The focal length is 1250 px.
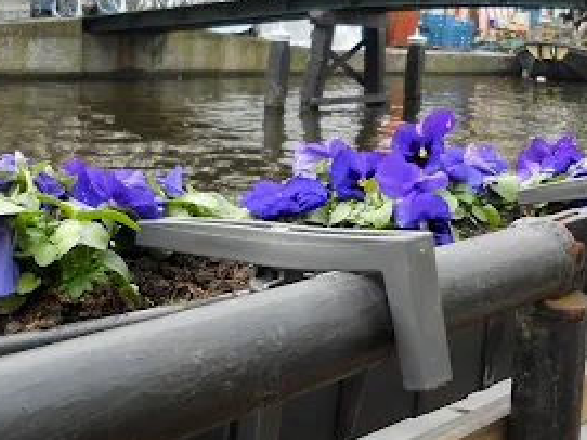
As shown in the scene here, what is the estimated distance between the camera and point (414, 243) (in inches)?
36.6

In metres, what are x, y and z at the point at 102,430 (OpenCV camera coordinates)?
(-0.11, 0.12, 0.71)

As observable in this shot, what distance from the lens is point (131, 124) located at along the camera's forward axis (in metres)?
14.7

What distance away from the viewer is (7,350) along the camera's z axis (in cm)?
180

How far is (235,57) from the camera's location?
76.6ft

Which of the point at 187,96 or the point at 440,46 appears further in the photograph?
the point at 440,46

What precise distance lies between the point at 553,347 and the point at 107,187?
41.2 inches

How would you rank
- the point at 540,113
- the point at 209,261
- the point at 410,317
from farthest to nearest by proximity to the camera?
1. the point at 540,113
2. the point at 209,261
3. the point at 410,317

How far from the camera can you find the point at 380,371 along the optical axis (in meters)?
2.32

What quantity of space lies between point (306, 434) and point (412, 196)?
0.57 metres

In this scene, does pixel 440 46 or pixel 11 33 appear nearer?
pixel 11 33

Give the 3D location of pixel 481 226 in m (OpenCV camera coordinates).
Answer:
(0.41, 0.01, 2.75)

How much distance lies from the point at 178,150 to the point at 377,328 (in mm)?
11691

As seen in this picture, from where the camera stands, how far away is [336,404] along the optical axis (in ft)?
7.06

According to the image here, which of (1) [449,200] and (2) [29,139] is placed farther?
(2) [29,139]

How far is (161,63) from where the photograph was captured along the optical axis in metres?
22.2

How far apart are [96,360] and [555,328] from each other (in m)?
0.63

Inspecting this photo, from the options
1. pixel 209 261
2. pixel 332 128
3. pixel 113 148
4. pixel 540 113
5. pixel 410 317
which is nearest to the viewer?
pixel 410 317

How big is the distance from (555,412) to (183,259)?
1140mm

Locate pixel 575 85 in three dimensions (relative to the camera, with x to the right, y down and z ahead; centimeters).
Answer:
(595, -283, 2622)

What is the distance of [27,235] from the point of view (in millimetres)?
2060

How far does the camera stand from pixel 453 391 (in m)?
2.46

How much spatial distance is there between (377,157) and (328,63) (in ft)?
54.5
